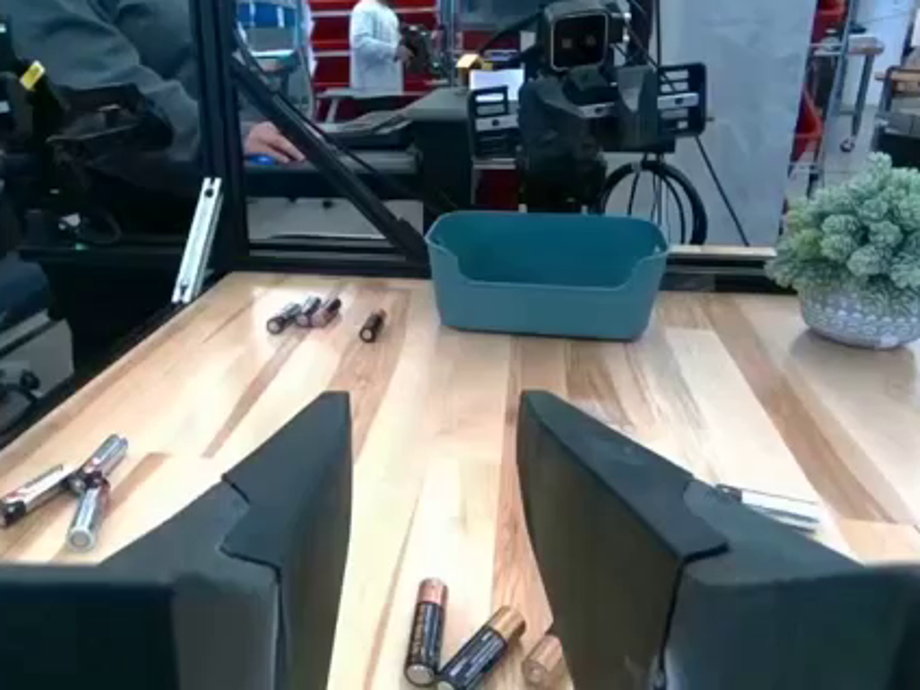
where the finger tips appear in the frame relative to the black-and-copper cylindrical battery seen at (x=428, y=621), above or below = above
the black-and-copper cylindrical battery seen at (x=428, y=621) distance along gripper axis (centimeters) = 13.7
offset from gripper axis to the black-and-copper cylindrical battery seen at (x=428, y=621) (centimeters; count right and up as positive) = (1.7, -17.5)
